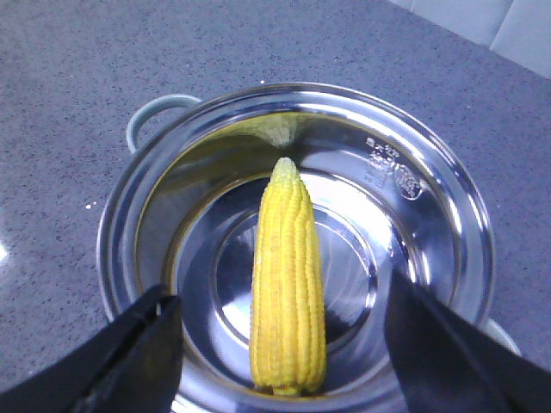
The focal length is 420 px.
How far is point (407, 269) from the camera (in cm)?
31.8
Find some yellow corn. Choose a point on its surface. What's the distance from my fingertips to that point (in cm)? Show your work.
Where the fingertips would meet: pixel (283, 312), depth: about 11.7 cm
Yellow corn: pixel (287, 324), depth: about 26.9 cm
Ahead = object depth - fingertip depth = 26.9 - 11.7 = 15.2 cm
Right of the fingertips: about 0.7 cm
Down from the fingertips: about 4.9 cm
Total distance = sqrt(ahead^2 + right^2 + down^2) = sqrt(15.2^2 + 0.7^2 + 4.9^2) = 16.0 cm
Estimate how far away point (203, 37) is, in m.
0.552
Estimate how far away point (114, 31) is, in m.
0.560
